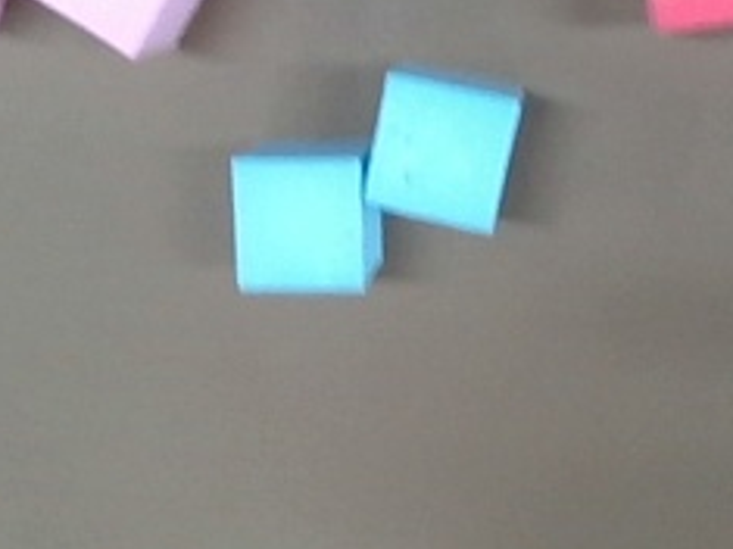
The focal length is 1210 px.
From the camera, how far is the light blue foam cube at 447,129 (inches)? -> 21.1 in.
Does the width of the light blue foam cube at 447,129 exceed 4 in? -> No.
